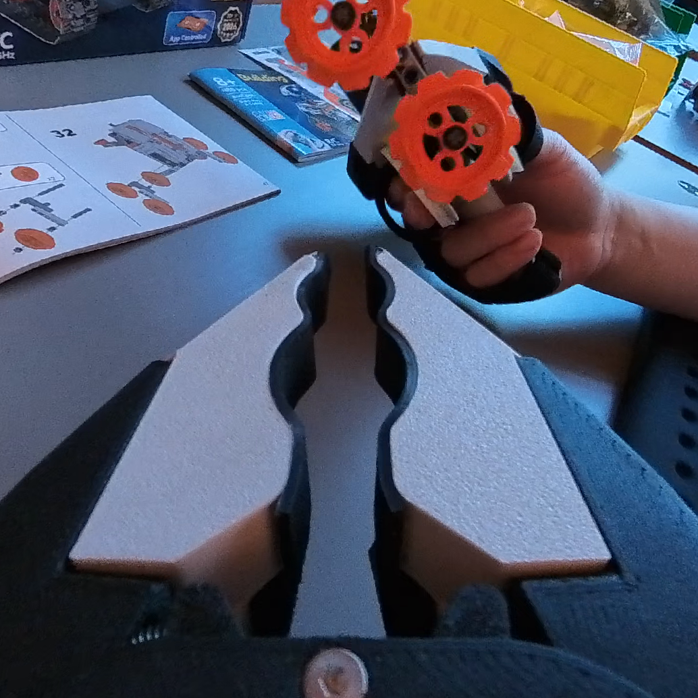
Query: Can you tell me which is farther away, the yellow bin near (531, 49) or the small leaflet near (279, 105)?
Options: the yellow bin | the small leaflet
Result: the yellow bin
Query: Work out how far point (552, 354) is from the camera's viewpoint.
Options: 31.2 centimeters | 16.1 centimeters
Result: 31.2 centimeters
